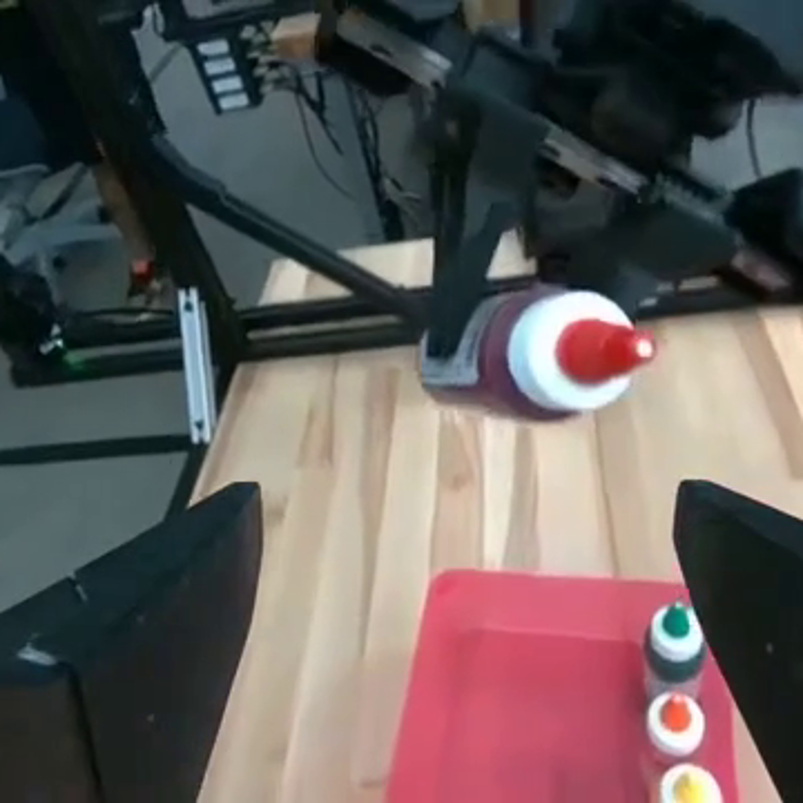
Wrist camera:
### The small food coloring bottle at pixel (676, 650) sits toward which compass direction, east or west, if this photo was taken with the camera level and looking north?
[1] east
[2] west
1

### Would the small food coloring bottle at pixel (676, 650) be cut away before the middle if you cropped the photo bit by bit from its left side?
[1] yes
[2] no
2

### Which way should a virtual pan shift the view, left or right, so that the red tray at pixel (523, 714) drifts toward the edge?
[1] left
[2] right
1

